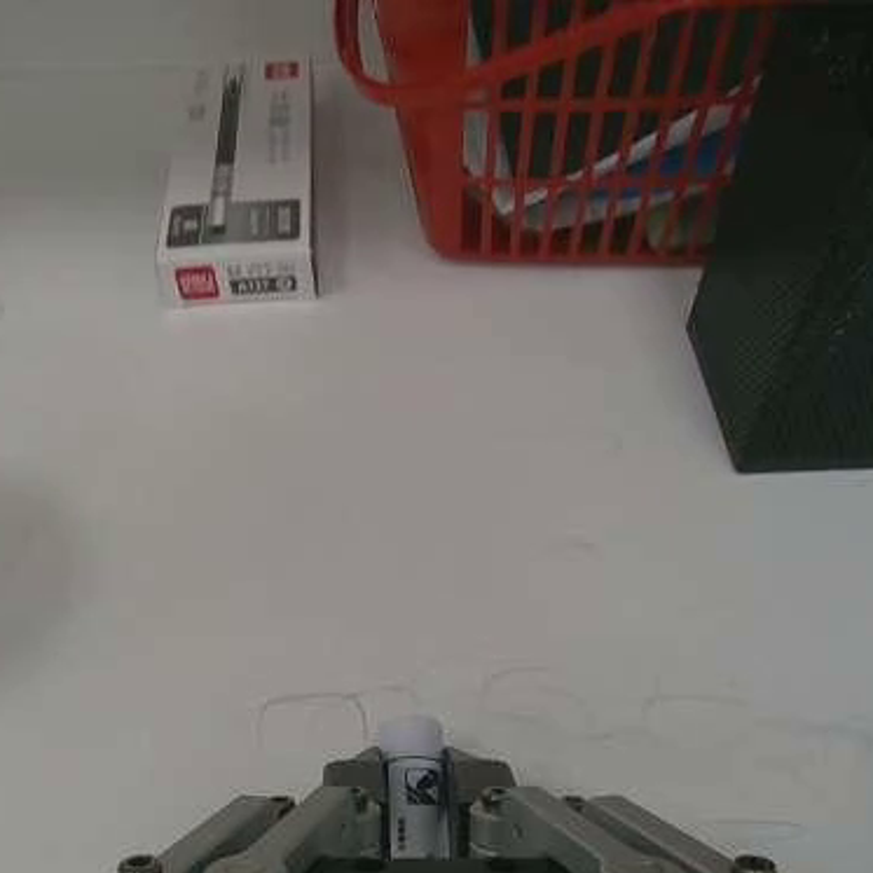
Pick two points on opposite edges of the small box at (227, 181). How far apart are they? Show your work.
Real span ~ 5.7 cm
Opposite edges: (166, 184), (311, 179)
Span in pixels = sqrt((311 - 166)**2 + (184 - 179)**2) = 145 px
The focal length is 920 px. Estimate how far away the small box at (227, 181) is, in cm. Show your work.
Distance from the camera = focal length * real span / span in pixels = 920 * 5.7 / 145 = 36.2 cm
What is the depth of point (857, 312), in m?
0.24
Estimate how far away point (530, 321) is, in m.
0.33
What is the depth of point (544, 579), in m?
0.27
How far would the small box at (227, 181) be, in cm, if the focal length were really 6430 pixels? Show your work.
Distance from the camera = focal length * real span / span in pixels = 6430 * 5.7 / 145 = 252.8 cm
